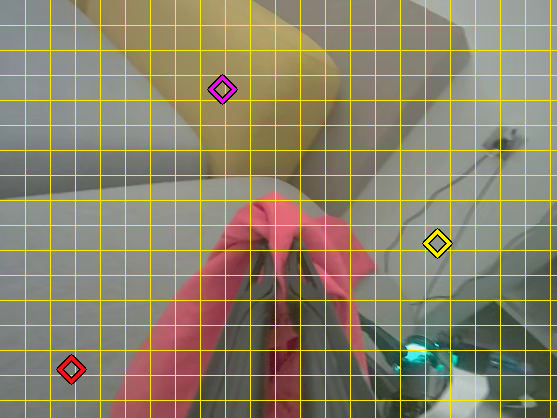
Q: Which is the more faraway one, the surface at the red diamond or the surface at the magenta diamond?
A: the surface at the magenta diamond
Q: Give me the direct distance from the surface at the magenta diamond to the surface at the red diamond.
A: about 730 millimeters
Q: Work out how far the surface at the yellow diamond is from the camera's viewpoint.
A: about 849 millimeters
